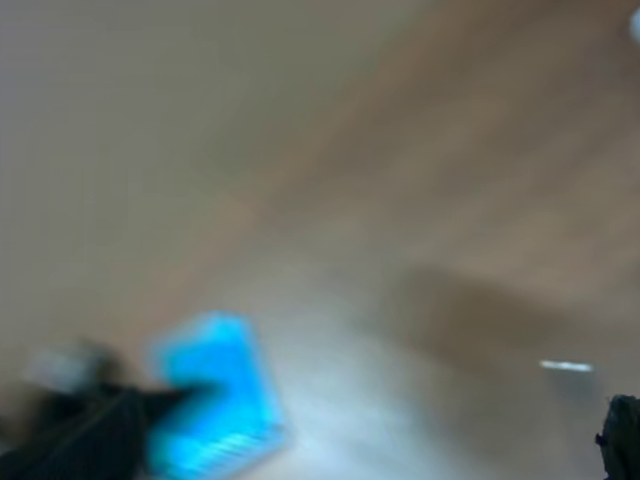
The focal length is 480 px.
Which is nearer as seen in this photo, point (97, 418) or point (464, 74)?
point (97, 418)

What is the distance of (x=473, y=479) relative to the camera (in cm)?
44.5

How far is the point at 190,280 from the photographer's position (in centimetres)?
76.7

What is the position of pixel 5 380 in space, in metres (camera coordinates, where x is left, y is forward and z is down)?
(0.523, 0.855, 0.236)

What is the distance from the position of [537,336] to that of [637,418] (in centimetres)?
39.4

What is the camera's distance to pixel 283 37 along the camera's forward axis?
54.6cm

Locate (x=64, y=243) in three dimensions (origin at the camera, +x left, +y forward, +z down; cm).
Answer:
(33.3, 66.5, 0.5)

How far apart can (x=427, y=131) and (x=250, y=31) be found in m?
0.226

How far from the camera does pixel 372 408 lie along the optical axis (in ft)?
1.729

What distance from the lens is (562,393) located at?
16.21 inches

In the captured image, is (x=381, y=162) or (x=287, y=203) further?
(x=287, y=203)

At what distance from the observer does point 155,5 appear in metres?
0.467

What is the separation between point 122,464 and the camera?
0.092 meters

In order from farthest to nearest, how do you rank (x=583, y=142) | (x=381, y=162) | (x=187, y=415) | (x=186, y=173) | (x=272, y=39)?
(x=186, y=173)
(x=381, y=162)
(x=272, y=39)
(x=583, y=142)
(x=187, y=415)

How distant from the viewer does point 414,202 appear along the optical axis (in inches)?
21.69

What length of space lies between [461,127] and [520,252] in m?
0.163

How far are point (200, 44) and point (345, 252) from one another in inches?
11.07

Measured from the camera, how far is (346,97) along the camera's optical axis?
649mm

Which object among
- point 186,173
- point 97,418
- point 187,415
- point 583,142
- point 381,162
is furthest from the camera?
point 186,173

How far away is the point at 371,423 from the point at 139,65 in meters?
0.451

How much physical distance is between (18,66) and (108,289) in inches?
15.31

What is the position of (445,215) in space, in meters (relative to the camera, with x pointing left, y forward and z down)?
(-0.141, 0.523, -0.027)

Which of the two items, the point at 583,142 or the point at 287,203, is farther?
the point at 287,203
